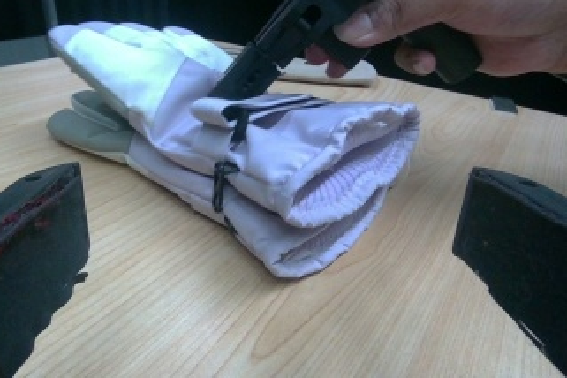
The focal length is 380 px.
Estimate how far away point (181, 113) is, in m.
0.228
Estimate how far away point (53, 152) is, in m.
0.282
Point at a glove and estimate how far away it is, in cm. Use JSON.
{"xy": [306, 152], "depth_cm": 16.6}
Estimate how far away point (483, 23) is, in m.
0.186
